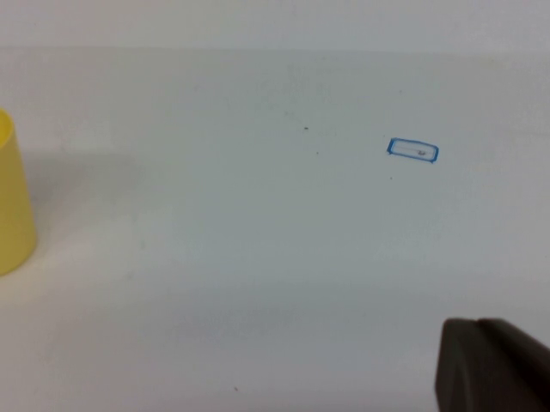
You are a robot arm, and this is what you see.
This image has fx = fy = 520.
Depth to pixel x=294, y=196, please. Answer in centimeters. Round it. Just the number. 35
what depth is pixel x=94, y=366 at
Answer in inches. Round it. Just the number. 10
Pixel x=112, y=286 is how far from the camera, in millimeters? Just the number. 295
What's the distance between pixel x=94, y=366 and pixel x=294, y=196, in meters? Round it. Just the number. 0.17
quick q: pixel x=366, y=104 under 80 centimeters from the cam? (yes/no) Yes
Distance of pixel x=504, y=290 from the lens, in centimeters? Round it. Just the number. 30
